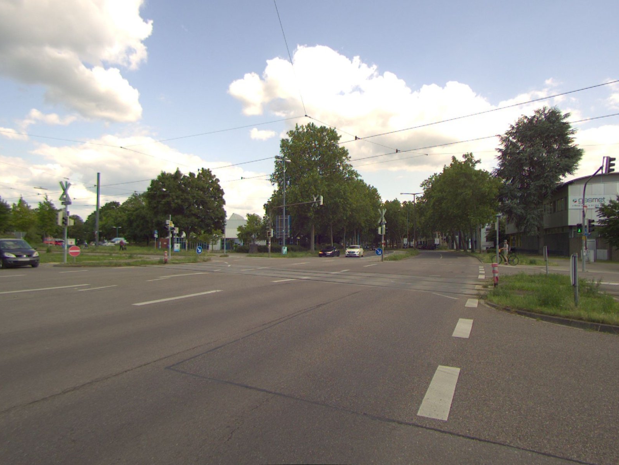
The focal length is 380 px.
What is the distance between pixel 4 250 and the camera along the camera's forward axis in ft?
68.4

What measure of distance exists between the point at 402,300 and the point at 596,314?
3.71 m

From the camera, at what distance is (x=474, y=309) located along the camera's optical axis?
798 centimetres

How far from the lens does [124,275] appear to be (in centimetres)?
1480

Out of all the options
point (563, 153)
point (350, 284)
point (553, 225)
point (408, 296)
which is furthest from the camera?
point (553, 225)

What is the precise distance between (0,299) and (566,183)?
53.7 metres

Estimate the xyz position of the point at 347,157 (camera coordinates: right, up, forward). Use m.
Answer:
(5.58, 10.60, 56.31)

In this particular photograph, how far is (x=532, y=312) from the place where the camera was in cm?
735

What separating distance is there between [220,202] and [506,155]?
4060 cm

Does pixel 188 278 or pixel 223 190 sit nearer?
pixel 188 278

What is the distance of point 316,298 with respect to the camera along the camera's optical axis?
30.2ft

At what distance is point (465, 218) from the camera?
56.7m

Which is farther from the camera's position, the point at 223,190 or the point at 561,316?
the point at 223,190

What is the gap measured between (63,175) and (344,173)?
36.6m

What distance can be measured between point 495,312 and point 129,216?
267 feet

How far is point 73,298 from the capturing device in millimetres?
8926

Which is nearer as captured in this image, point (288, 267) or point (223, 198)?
point (288, 267)

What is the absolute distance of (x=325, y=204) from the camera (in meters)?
54.3

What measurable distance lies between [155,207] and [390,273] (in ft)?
168

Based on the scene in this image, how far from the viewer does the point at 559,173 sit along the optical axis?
149ft

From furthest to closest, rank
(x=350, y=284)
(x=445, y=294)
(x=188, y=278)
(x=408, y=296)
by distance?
(x=188, y=278) > (x=350, y=284) > (x=445, y=294) > (x=408, y=296)

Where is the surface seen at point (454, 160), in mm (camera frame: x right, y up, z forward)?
(18325, 8750, 48279)

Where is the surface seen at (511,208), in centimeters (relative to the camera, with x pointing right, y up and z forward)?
(2472, 286, 4671)
